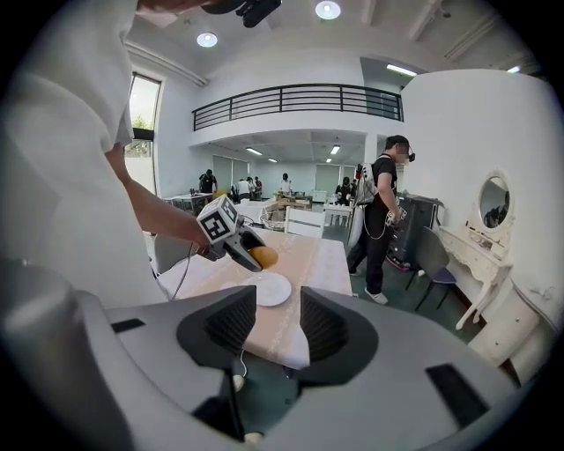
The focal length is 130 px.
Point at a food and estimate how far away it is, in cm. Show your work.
Location: (263, 256)
Opposite edges: (258, 246), (273, 265)
Span in the image = √((273 - 258)² + (265 - 246)²) = 24 px
Real span ≈ 6.1 cm
Distance = focal length × real span / span in the image = 130 × 6.1 / 24 = 33.0 cm
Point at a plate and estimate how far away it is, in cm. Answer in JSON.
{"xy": [269, 290], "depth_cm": 41.3}
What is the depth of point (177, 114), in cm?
285.8
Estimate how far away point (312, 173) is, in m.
5.351
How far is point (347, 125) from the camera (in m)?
2.477
